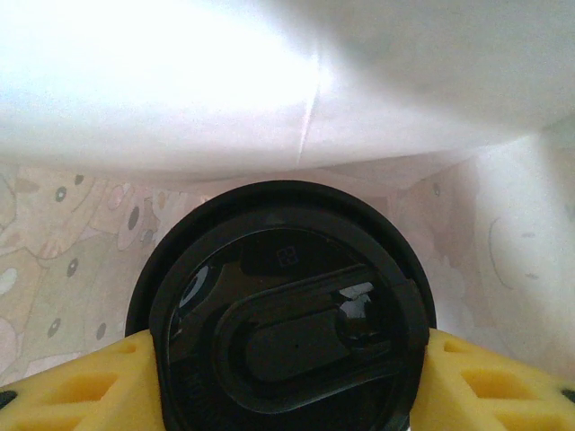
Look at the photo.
The depth of the takeout coffee at 287,315 is eight centimetres.
The spot at pixel 545,382 has a depth from the camera of seven centimetres.
The spot at pixel 437,370 appears at a camera distance of eight centimetres.
